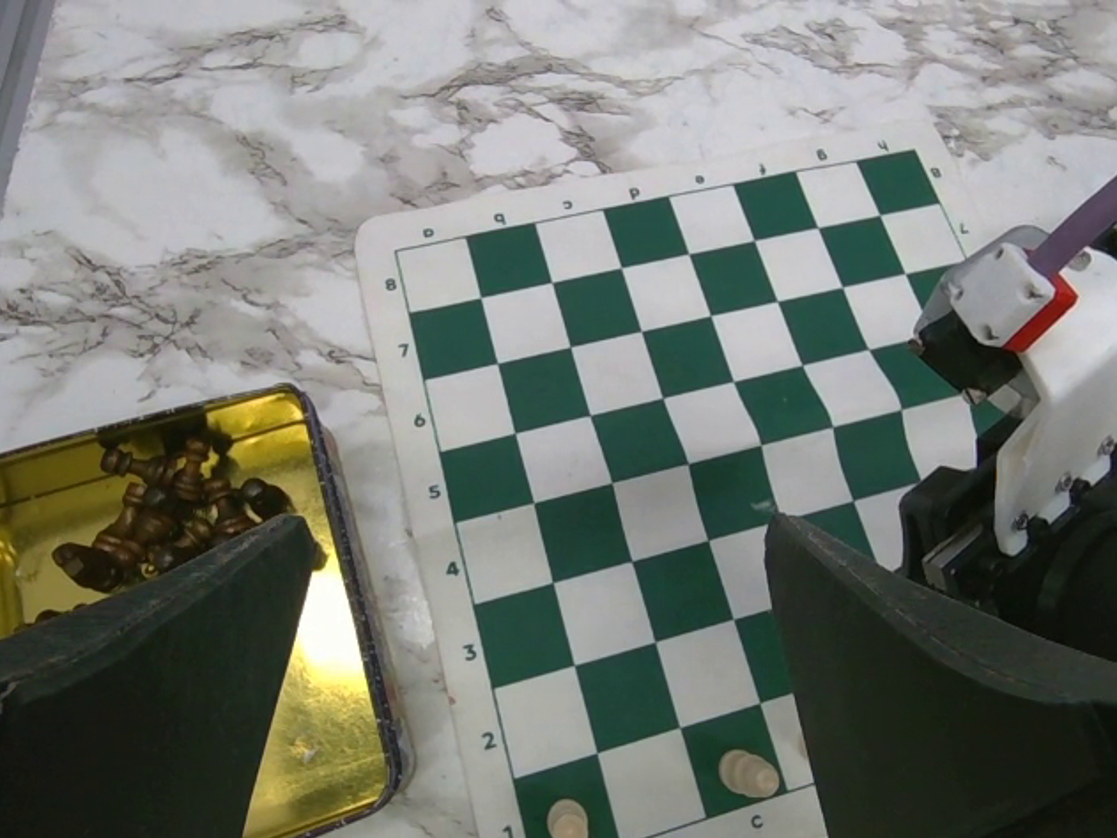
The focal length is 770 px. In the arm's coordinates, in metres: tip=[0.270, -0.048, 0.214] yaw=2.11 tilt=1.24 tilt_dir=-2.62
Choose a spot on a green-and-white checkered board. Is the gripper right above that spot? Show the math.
Green-and-white checkered board: pixel (657, 385)
Where the gripper would land: (527, 642)
Offset right in the image ≈ 0.062 m
Offset up in the image ≈ 0.121 m
Image right, in the arm's axes = (cos(yaw), sin(yaw)) = (cos(2.11), sin(2.11)) = (-0.513, 0.858)
Image up, in the arm's axes = (-sin(yaw), cos(yaw)) = (-0.858, -0.513)
Move = offset right × image right + offset up × image up = 0.062 × (-0.513, 0.858) + 0.121 × (-0.858, -0.513) = (-0.136, -0.009) m
Target = tip + move = (0.270, -0.048) + (-0.136, -0.009) = (0.134, -0.057) m
Length of the move = √((-0.136)² + (-0.009)²) = 0.136 m
Lined up (within 0.02 m)? 0.136 ≥ 0.02, so no
